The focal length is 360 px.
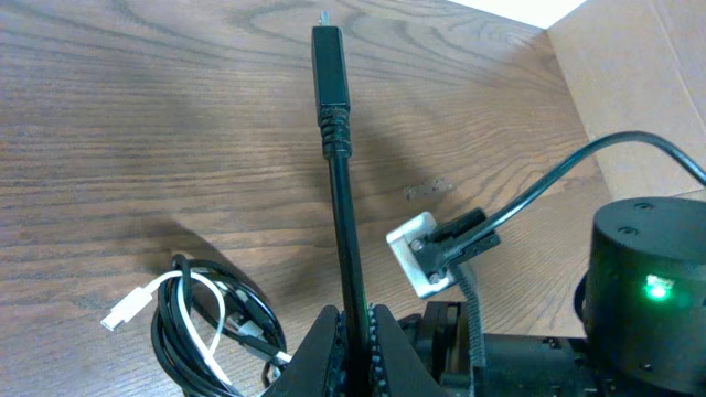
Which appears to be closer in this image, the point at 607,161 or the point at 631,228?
the point at 631,228

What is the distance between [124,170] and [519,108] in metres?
0.59

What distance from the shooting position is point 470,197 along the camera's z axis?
47.5cm

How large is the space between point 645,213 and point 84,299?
320 millimetres

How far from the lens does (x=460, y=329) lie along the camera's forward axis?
19.6 cm

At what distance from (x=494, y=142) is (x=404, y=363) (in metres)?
0.53

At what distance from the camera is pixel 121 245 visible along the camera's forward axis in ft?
0.83

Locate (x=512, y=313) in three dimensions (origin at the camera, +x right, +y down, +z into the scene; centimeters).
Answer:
(20.1, 14.8, 45.8)

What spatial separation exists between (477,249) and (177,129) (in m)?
0.25

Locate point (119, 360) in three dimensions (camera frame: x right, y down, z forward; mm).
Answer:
(-156, 106, 234)

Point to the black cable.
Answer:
[343, 199]

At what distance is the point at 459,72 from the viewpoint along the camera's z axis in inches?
21.44

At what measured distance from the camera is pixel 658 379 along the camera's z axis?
0.456ft

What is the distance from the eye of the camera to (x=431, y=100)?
19.19 inches

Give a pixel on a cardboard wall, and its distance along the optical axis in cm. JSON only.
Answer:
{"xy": [639, 76], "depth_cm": 65.1}

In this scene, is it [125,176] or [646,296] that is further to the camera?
[125,176]

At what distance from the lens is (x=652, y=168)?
2.155ft

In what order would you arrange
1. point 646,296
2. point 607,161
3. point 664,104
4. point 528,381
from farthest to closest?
point 607,161 → point 664,104 → point 528,381 → point 646,296

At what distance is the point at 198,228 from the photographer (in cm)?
28.2
